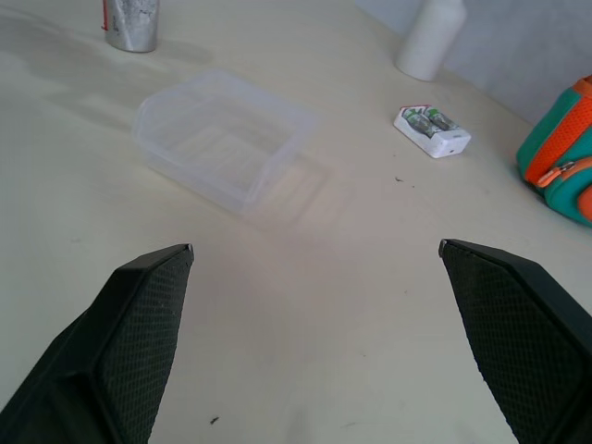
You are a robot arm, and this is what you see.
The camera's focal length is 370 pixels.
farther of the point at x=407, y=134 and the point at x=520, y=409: the point at x=407, y=134
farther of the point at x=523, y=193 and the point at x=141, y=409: the point at x=523, y=193
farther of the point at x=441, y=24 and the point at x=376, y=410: the point at x=441, y=24
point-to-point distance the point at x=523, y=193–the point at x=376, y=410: 35 cm
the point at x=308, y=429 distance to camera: 17 cm
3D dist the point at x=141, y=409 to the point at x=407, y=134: 43 cm
